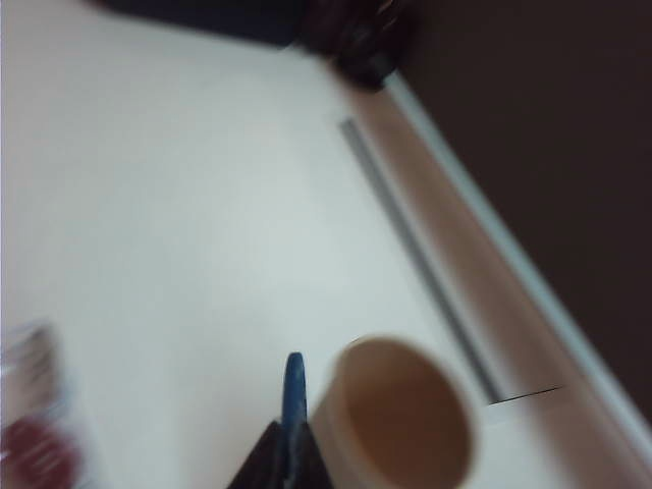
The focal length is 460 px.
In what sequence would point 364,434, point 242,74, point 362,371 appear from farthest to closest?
point 242,74
point 364,434
point 362,371

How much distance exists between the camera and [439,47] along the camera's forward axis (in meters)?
0.61

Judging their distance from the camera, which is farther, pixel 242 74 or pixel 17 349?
pixel 242 74

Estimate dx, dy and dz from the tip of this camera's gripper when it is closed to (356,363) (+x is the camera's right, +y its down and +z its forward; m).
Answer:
(0.021, 0.023, 0.137)

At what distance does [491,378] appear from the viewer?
1.247ft

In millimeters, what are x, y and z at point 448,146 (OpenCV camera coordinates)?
(149, -124, 593)

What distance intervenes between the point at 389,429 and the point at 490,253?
310 mm

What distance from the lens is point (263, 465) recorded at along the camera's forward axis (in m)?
0.08

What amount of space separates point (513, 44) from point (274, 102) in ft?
0.89

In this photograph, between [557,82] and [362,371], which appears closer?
[362,371]

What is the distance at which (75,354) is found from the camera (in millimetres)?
255

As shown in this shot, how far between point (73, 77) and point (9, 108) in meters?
0.07

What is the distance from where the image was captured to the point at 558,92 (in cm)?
45.9

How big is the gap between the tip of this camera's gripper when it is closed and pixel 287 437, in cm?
0.6

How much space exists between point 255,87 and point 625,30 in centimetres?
37.1

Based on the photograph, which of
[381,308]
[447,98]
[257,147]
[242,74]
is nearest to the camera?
[381,308]

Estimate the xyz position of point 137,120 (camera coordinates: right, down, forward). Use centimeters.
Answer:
(-17.1, -10.8, 40.9)

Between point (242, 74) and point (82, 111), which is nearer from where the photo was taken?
point (82, 111)

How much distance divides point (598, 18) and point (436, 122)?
0.722ft

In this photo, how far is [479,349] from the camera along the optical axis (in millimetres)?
397

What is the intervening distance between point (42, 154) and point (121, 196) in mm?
63

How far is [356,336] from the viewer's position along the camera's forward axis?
1.143ft

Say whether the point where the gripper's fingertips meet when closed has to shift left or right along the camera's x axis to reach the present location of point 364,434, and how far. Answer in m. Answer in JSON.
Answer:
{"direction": "right", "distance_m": 0.027}

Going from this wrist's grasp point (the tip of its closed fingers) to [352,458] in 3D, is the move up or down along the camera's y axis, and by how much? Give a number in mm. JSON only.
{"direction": "down", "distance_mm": 48}

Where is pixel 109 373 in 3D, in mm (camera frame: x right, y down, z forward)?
(-122, 71, 256)

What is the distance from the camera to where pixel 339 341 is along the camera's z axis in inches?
13.33

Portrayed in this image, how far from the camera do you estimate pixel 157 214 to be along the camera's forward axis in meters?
0.35
